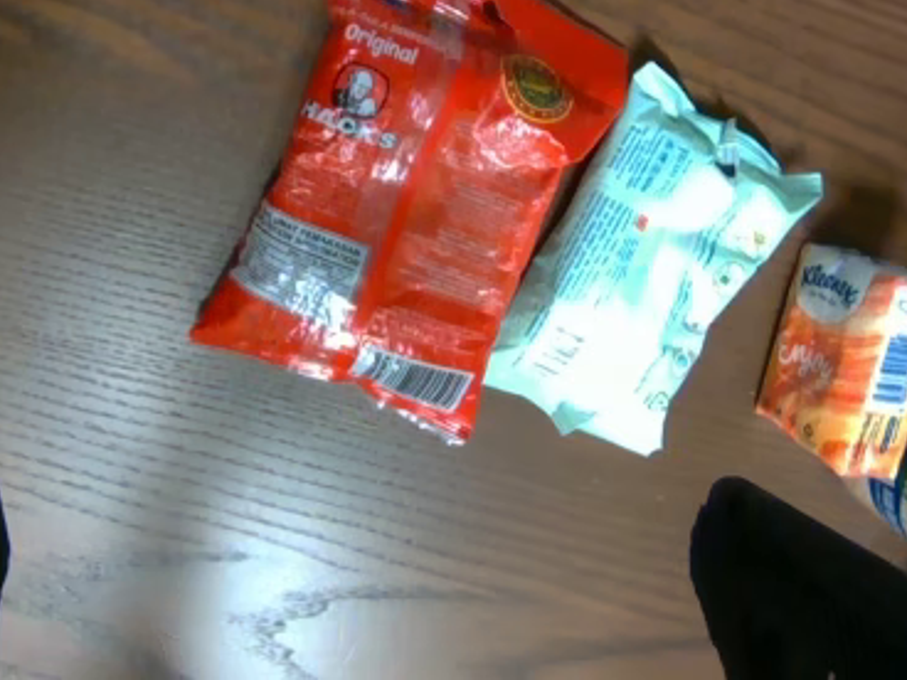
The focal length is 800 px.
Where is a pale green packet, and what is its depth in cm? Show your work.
Position in the image: (679, 220)
Endpoints: (549, 412), (733, 126)
Size in the image = √((733 − 549)² + (412 − 126)²) = 340 px
Real size ≈ 12.6 cm
Depth = focal length × real size ÷ size in the image = 800 × 12.6 ÷ 340 = 29.6 cm
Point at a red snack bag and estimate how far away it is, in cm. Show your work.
Position in the image: (467, 89)
Endpoints: (299, 121), (543, 216)
Size in the image = √((543 − 299)² + (216 − 121)²) = 262 px
Real size ≈ 8.8 cm
Depth = focal length × real size ÷ size in the image = 800 × 8.8 ÷ 262 = 26.9 cm
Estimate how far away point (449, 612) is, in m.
0.344
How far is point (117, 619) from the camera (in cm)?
33.3
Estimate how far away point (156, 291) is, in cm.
30.3
